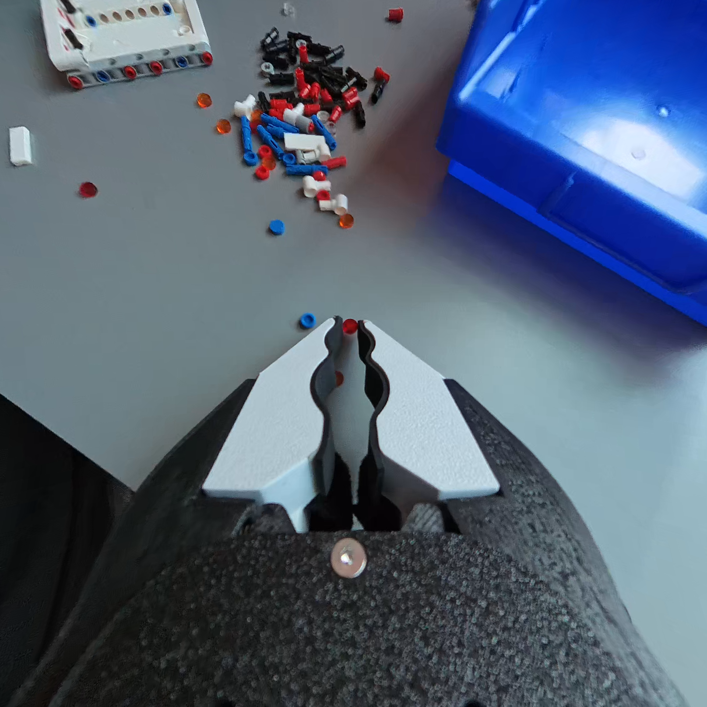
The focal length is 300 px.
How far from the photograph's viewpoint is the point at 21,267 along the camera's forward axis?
157 mm

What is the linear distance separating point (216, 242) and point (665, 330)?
0.257 m

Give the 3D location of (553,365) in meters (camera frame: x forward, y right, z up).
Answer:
(0.159, 0.107, -0.006)

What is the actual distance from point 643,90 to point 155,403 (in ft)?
1.208

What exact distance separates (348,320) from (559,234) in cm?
13.4

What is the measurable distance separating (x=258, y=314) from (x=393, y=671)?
146 millimetres

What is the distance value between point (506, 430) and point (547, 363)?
10.5 centimetres

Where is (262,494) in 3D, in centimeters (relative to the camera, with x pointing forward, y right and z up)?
(6.3, -1.9, -3.0)

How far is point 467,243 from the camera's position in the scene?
0.572 feet

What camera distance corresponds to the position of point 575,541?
2.18 inches

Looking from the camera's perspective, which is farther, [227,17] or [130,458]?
[227,17]

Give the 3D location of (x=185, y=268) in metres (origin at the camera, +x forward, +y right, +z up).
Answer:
(0.162, -0.092, 0.046)

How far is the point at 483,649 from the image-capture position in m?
0.040

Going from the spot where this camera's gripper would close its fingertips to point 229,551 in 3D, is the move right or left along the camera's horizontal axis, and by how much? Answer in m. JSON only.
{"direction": "left", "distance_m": 0.020}

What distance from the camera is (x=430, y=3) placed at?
0.717ft

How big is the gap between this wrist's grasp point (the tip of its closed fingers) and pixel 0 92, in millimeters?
260

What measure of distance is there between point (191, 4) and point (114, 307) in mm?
210

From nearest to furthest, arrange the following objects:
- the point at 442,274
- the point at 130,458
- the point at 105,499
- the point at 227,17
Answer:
the point at 130,458 → the point at 442,274 → the point at 227,17 → the point at 105,499

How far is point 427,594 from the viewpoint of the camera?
0.045 m

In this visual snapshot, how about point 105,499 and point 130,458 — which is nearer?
point 130,458

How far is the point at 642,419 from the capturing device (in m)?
0.154

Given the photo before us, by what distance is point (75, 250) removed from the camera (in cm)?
16.1

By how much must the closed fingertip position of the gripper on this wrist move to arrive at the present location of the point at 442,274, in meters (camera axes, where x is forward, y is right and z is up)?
(0.017, 0.052, 0.030)

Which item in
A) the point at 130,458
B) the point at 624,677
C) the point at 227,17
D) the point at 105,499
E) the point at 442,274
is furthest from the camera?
the point at 105,499

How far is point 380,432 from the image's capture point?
7.7cm

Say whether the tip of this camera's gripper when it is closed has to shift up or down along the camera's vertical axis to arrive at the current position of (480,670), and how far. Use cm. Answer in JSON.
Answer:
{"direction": "down", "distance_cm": 5.6}

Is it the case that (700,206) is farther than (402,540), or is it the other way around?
(700,206)
